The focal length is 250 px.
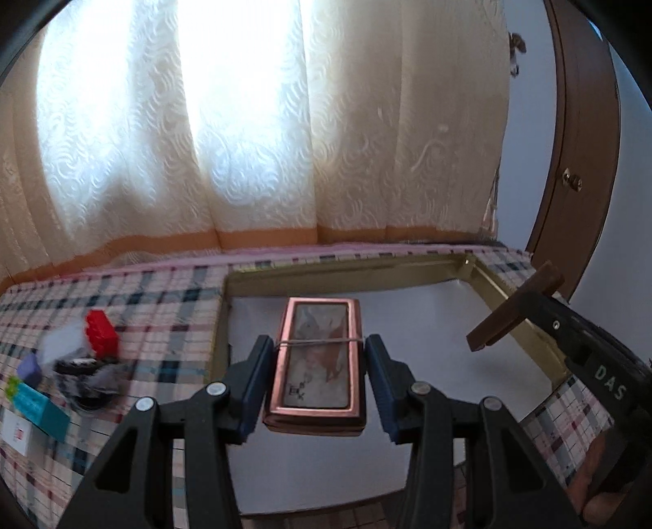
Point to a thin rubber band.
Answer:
[331, 340]

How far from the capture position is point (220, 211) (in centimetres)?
30.8

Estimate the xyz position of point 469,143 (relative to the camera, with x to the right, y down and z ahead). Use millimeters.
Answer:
(226, -203, 284)

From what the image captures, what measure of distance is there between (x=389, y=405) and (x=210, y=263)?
0.30m

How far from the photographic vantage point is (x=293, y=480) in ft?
0.39

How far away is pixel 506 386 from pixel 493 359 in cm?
3.3

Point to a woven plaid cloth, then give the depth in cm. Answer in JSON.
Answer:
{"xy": [171, 301], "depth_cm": 25.5}

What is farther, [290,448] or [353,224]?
[353,224]

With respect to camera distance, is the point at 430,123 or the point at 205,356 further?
the point at 430,123

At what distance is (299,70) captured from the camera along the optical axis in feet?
0.66

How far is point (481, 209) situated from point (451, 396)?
1.160 feet

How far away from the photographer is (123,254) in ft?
1.05

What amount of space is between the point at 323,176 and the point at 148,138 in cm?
23.2

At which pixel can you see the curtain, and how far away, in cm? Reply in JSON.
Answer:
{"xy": [244, 121], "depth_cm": 23.1}

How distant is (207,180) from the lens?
27.8cm

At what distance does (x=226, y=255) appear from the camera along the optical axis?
0.33 metres

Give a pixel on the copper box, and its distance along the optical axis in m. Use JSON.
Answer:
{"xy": [316, 366], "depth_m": 0.100}

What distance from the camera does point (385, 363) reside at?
0.09 meters

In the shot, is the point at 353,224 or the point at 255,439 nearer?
the point at 255,439

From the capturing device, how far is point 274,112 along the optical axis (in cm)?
22.9

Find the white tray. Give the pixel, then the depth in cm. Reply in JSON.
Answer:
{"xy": [428, 325], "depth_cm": 23.1}

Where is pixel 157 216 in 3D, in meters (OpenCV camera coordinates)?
(-0.225, -0.086, 0.286)
